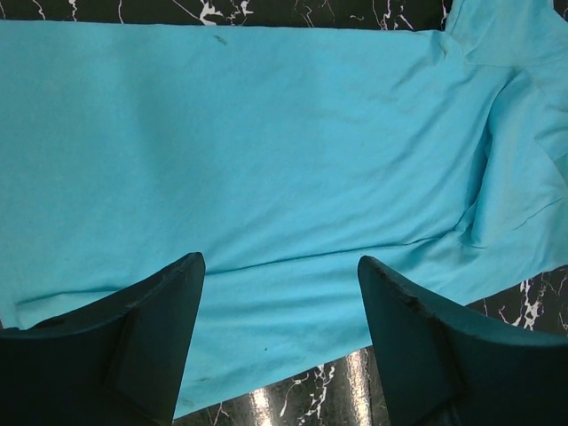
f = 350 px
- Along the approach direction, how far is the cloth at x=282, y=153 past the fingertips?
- Approximately 0.142 meters.
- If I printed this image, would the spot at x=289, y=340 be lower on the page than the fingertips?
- Yes.
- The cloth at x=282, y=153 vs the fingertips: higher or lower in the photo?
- Higher.
